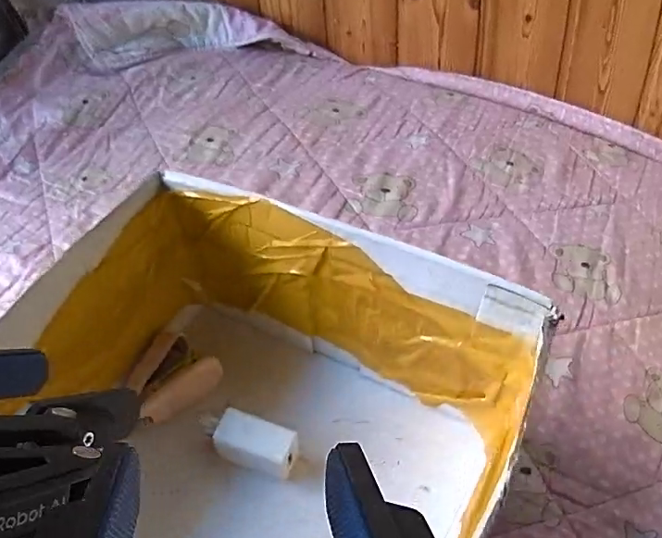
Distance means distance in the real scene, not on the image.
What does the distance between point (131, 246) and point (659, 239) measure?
0.429 meters

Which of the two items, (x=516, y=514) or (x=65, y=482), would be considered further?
(x=516, y=514)

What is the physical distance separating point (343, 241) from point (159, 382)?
0.483ft

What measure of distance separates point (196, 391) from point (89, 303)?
0.087m

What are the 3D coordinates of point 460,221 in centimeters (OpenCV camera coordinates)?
(10.7, -3.9, 45.8)

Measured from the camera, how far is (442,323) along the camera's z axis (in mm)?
286

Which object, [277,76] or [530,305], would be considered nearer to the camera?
[530,305]

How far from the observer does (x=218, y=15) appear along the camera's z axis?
2.143ft

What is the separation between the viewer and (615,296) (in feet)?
1.321

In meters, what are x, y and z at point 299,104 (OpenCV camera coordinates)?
(-0.029, -0.172, 0.580)

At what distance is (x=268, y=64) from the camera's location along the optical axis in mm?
641

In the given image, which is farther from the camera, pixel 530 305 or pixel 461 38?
pixel 461 38

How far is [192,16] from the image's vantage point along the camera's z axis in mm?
651

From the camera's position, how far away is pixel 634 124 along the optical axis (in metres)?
0.531

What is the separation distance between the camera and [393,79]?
2.026 feet

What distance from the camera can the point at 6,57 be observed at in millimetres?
651

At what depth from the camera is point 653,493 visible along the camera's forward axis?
0.968ft

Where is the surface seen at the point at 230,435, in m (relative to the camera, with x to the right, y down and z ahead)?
(-0.054, 0.091, 0.298)

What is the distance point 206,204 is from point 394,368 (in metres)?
0.144

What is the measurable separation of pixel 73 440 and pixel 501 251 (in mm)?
365

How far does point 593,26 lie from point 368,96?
0.830 feet

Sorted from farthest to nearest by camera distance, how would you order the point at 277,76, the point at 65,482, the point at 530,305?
the point at 277,76 → the point at 530,305 → the point at 65,482

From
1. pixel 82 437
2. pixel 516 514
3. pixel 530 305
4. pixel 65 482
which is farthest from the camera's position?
pixel 516 514
